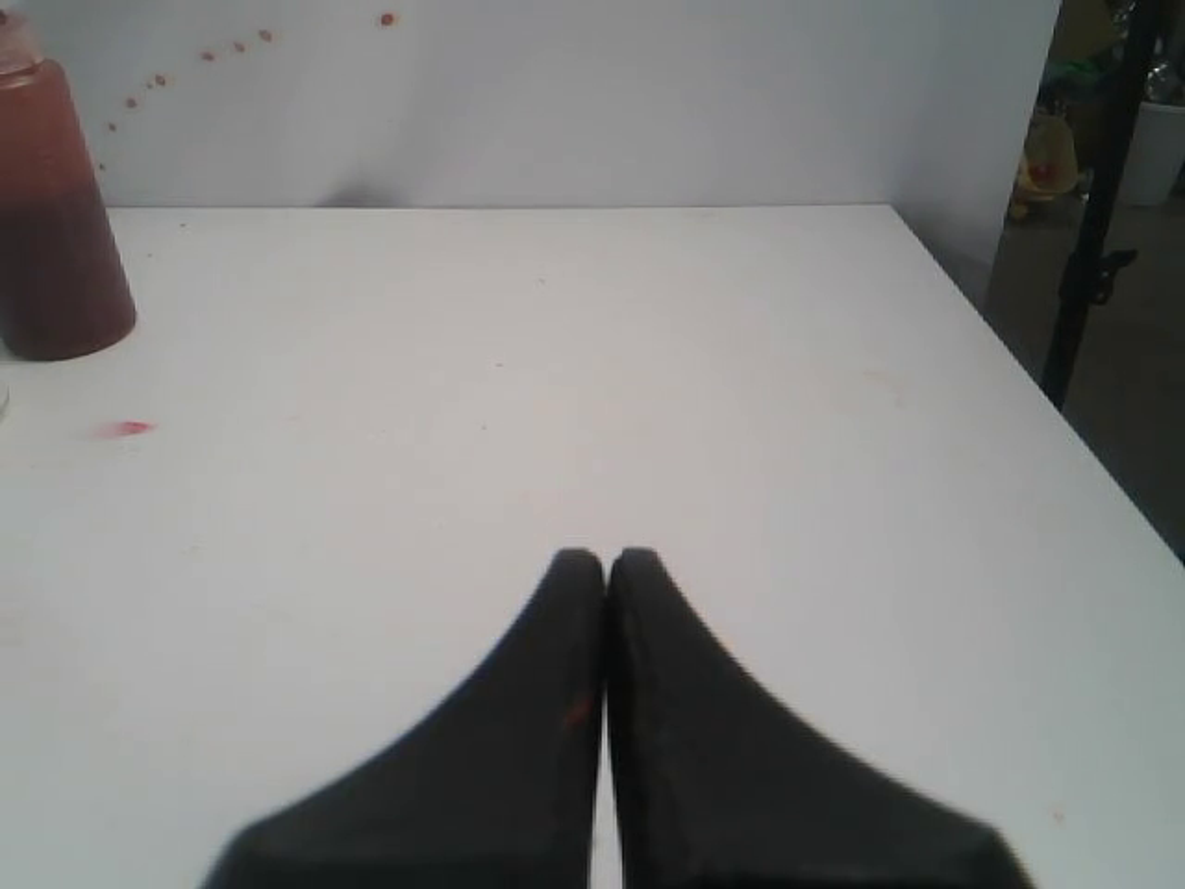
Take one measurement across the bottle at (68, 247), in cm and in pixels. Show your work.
True size ≈ 14.7 cm
Edge pixels: (68, 80), (68, 358)
Size in the image = 358 - 80 = 278 px
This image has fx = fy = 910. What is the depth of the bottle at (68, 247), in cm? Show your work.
Distance from the camera = focal length * true size / size in the image = 910 * 14.7 / 278 = 48.1 cm
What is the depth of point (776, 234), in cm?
66.6
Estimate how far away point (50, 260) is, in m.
0.48
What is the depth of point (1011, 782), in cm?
29.6
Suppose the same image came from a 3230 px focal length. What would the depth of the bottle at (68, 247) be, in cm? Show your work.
Distance from the camera = focal length * true size / size in the image = 3230 * 14.7 / 278 = 170.8 cm
